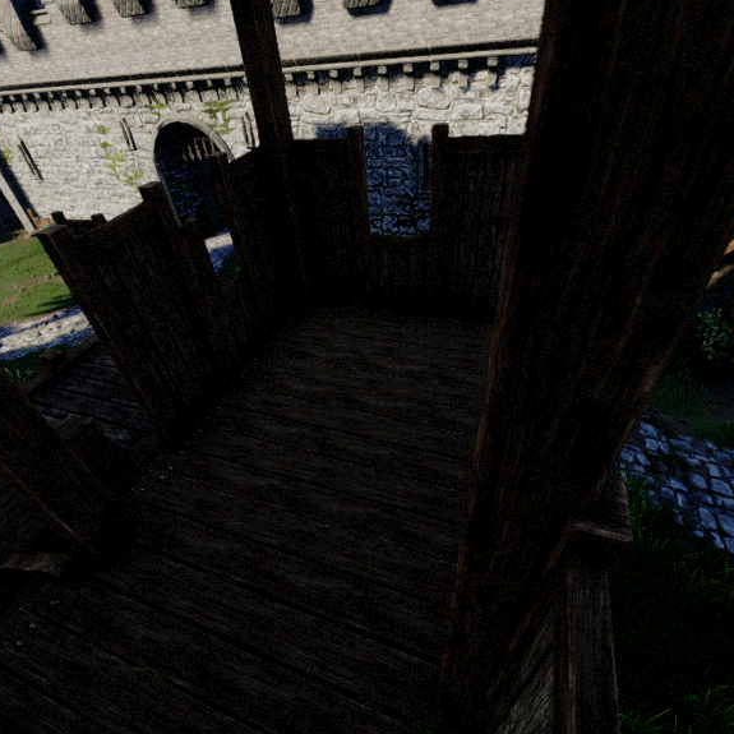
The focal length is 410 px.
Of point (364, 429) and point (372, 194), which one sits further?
point (372, 194)

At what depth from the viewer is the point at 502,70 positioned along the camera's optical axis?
14637 millimetres

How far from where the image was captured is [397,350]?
16.4ft

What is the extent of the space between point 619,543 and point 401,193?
19453mm

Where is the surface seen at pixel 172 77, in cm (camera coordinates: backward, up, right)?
(-1811, 1300, -874)

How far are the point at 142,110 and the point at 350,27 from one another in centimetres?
1175

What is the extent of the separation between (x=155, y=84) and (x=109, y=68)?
233cm

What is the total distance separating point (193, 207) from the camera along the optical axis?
2466 centimetres

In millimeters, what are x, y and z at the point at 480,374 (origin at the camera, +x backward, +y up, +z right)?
(-4549, -86, 1246)

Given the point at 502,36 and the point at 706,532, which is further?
the point at 502,36

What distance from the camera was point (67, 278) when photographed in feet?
9.26

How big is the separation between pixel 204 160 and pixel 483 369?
24754mm

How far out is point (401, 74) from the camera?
616 inches

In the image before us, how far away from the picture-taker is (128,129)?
20.8m

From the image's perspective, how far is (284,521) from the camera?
3.35m

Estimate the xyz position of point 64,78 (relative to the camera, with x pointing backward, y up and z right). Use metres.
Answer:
(-19.70, 14.19, -14.91)

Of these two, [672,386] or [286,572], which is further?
[672,386]

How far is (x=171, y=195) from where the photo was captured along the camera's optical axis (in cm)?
2268

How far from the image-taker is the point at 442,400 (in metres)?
4.29

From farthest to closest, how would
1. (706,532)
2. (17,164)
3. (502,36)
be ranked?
(17,164) → (502,36) → (706,532)

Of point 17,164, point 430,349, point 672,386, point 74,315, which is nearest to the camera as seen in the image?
point 430,349

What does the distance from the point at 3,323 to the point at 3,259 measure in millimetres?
9006

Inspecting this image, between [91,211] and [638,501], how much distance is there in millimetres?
31309
